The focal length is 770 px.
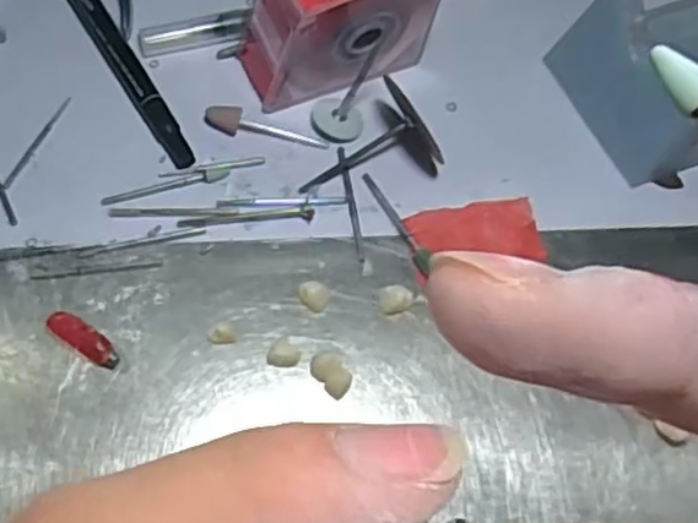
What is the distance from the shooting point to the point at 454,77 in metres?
0.299

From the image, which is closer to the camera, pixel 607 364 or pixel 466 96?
pixel 607 364

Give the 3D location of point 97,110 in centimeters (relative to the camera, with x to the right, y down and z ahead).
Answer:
(-9.3, -5.6, 27.4)

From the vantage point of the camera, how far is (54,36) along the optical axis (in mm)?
283

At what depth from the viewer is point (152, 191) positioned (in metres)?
0.264

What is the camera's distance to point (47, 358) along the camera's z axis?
23.7 cm

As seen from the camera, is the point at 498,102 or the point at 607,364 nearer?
the point at 607,364

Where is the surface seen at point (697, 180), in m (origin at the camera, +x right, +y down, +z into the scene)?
(0.117, -0.029, 0.292)

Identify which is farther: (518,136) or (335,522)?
(518,136)

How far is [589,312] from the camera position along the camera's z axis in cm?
9.1

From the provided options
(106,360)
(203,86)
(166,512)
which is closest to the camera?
(166,512)

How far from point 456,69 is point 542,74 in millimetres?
32

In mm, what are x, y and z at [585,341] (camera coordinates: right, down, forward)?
(25, 8, 91)

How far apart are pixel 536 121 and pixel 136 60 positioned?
0.490 ft

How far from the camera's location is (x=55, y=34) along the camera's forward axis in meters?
0.284

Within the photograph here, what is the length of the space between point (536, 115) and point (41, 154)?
18.2cm

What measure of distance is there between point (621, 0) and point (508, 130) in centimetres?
5.5

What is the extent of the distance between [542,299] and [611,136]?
21.5 centimetres

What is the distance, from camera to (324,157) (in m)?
0.278

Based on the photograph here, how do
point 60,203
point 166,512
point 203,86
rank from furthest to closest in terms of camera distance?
point 203,86 > point 60,203 > point 166,512

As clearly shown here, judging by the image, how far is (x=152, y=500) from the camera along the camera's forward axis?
90mm

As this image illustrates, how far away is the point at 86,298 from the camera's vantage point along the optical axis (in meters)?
0.246
